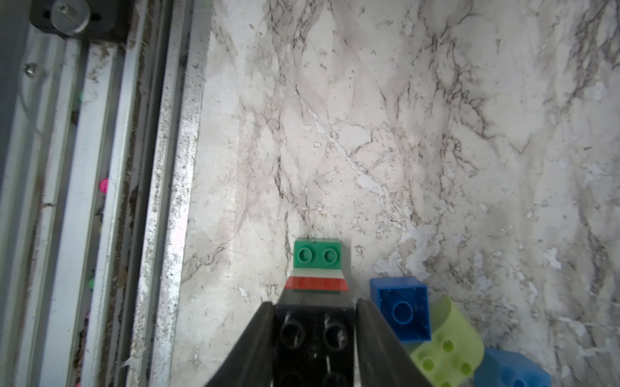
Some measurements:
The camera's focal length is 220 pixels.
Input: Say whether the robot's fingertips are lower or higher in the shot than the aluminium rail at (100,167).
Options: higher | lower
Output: lower
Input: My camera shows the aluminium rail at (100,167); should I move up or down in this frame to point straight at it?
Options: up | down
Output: up
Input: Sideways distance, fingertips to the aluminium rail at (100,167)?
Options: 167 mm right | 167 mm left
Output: 167 mm left
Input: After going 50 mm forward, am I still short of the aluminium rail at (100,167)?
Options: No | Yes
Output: Yes
